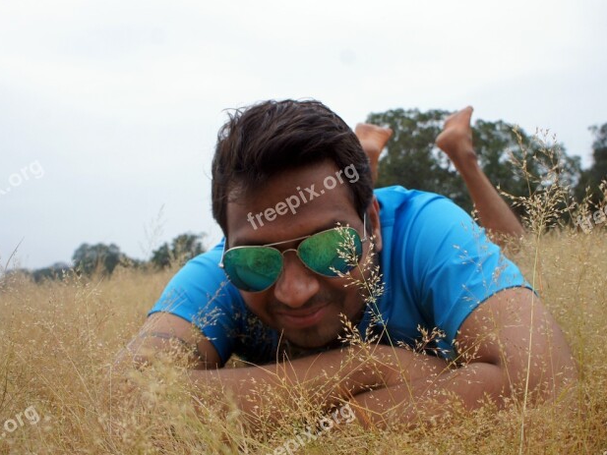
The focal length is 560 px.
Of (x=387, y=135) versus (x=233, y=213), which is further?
(x=387, y=135)

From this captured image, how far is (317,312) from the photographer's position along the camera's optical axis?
238 cm

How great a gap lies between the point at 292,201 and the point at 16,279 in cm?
112

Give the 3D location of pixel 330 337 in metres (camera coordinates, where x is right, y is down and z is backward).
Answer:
(0.11, 0.47, -2.40)

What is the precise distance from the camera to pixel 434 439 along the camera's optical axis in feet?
4.46

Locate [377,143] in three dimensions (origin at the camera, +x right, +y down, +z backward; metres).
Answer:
(0.65, -0.73, -4.92)

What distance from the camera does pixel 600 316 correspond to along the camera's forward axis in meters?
1.72

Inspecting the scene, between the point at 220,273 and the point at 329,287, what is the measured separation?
32.9 inches

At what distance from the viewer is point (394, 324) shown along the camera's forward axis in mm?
2652

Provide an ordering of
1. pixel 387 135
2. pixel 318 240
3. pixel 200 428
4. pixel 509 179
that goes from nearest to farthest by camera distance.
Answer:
pixel 200 428, pixel 318 240, pixel 387 135, pixel 509 179

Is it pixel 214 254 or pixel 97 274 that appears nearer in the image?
pixel 214 254

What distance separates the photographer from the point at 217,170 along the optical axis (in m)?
2.67

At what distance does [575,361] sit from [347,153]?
4.35 feet

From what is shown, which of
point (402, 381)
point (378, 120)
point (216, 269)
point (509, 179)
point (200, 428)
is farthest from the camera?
point (378, 120)

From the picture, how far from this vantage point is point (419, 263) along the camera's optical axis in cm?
250

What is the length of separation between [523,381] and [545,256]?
0.98 metres

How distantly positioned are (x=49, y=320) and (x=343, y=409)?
996mm

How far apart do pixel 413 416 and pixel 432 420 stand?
340mm

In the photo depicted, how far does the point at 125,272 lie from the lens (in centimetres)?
569

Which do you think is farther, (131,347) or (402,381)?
(131,347)

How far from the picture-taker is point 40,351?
1731 mm

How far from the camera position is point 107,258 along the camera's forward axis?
22.0 feet

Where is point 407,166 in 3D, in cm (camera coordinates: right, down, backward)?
(391, -229, -2100)
